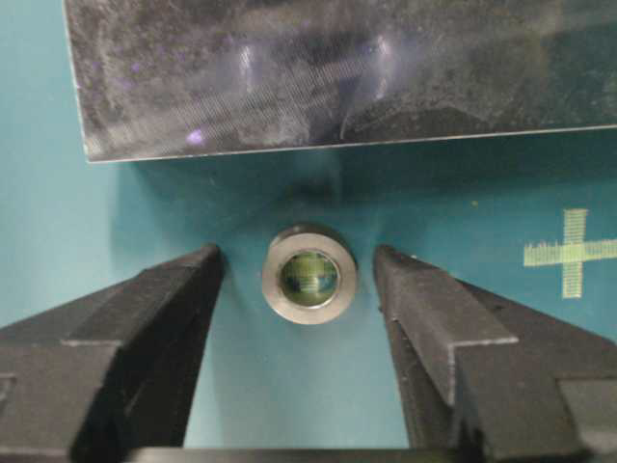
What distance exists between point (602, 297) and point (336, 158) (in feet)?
0.274

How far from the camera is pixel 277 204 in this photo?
167mm

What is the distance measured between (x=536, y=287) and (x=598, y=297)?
0.058ft

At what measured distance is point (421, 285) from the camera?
118mm

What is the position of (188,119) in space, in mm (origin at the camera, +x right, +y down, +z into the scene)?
(-25, -26, 136)

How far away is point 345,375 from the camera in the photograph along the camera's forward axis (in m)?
0.180

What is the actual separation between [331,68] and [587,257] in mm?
91

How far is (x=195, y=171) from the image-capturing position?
165mm

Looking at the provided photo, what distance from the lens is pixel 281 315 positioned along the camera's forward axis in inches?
6.91

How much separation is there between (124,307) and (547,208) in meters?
0.114

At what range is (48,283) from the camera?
173mm

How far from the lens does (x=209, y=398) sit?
0.598 ft

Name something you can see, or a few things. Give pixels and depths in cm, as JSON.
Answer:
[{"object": "washer", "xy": [310, 274], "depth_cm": 17.2}, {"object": "teal table", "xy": [240, 405], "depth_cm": 18.3}]

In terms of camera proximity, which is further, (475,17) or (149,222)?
(149,222)

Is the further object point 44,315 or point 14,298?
point 14,298

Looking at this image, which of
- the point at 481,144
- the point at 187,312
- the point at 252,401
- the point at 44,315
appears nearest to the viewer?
the point at 44,315

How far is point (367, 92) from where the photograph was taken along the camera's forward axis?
5.27 inches

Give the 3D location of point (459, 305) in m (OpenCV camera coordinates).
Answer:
(0.026, 0.011, 0.107)
